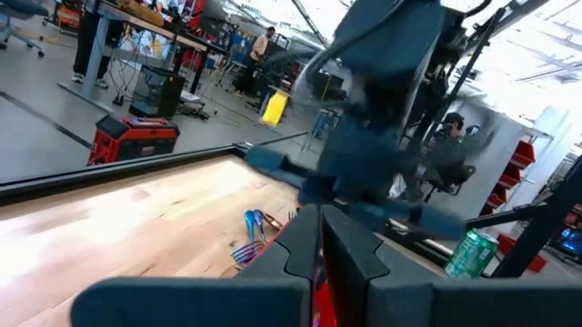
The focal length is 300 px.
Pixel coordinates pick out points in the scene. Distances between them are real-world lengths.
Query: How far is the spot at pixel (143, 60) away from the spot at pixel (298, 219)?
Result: roughly 4.335 metres
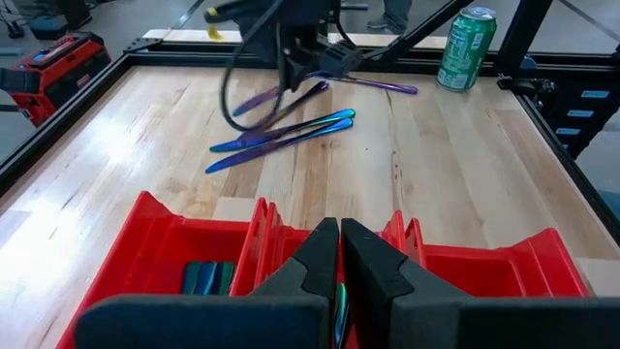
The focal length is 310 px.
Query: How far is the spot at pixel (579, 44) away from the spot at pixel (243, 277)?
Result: roughly 3.510 metres
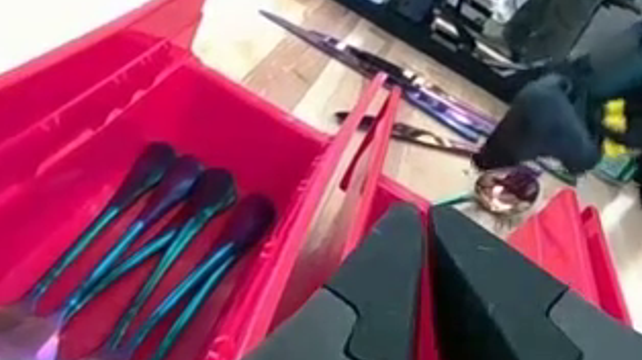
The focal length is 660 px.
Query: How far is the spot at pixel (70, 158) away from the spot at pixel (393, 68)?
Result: roughly 0.443 metres
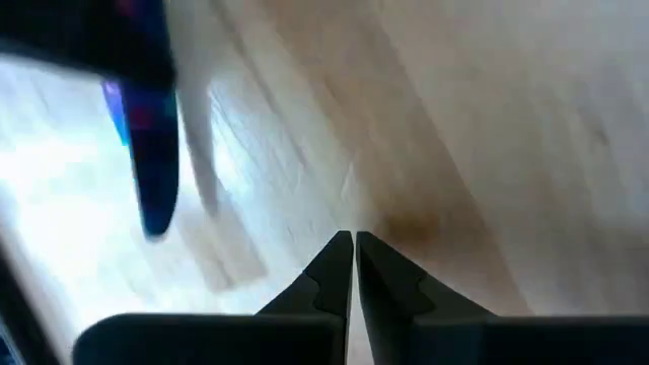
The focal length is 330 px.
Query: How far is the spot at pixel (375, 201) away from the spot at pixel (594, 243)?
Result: roughly 0.059 metres
